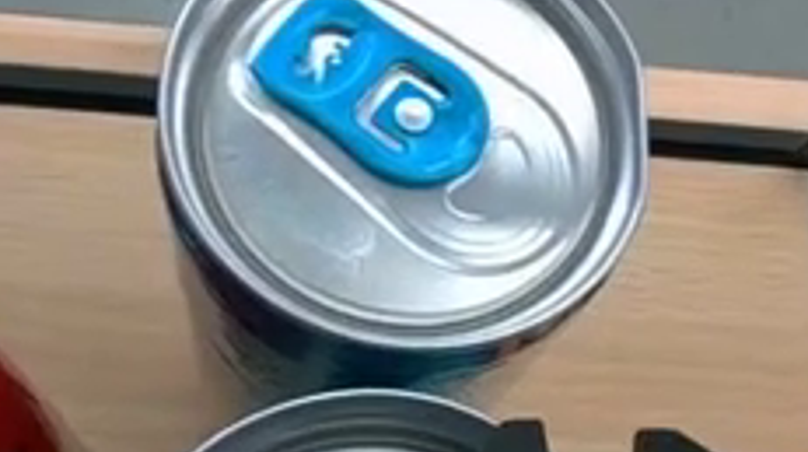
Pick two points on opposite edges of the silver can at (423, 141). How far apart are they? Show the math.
Physical size ≈ 5.0 cm
Edges: (159, 154), (644, 132)
Size in the image = √((644 − 159)² + (154 − 132)²) = 485 px
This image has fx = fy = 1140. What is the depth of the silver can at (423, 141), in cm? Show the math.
Depth = focal length × physical size ÷ size in the image = 1140 × 5.0 ÷ 485 = 11.8 cm
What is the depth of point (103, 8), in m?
1.132
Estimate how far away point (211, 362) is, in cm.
23.8
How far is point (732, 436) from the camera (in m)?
0.257
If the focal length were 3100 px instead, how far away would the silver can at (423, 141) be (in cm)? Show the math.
Depth = focal length × physical size ÷ size in the image = 3100 × 5.0 ÷ 485 = 32.0 cm
